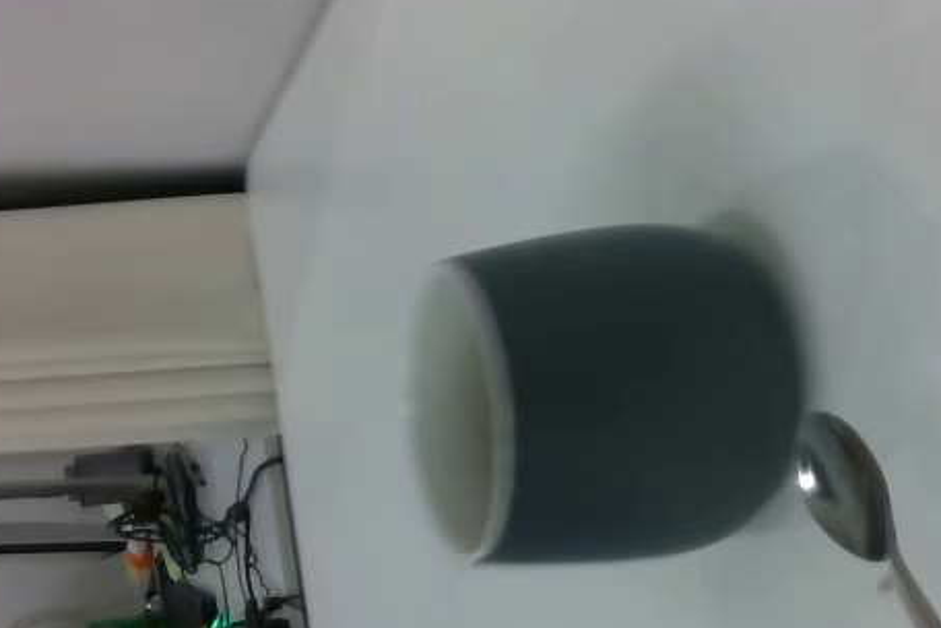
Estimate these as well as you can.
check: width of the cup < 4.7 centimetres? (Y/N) N
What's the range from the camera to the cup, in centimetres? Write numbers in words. thirty centimetres
